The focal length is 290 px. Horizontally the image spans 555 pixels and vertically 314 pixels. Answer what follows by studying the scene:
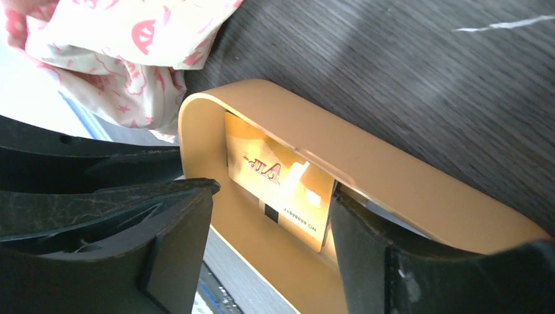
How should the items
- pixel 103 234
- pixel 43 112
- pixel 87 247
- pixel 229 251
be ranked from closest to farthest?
pixel 87 247
pixel 103 234
pixel 229 251
pixel 43 112

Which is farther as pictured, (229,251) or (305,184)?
(229,251)

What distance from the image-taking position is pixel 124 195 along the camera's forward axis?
5.92 inches

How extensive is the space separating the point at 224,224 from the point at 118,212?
73 mm

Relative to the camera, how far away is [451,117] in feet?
0.343

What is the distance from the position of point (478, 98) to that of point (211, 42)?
123 millimetres

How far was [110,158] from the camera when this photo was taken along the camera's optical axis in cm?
16.2

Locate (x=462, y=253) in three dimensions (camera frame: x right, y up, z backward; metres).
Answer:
(0.043, -0.023, -0.066)

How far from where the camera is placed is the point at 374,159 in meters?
0.114

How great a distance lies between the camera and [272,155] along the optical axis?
17.1 cm

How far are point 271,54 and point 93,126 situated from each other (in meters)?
0.471

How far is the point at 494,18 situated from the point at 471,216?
2.47 inches

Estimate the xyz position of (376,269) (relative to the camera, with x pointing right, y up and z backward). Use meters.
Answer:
(0.028, -0.032, -0.081)

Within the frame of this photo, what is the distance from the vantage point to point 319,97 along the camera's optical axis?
142 millimetres

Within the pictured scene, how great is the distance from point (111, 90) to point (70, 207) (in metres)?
0.102

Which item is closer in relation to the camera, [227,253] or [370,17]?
[370,17]

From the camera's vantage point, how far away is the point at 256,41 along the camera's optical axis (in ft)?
0.507

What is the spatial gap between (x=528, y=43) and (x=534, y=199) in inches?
2.05

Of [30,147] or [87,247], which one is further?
[30,147]

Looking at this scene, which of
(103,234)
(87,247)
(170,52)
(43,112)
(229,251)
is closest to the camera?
(87,247)

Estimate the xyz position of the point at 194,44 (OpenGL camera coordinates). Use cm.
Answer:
(-3.7, 5.0, -12.8)

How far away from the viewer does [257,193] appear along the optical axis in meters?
0.197

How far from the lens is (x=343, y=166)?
0.351 ft
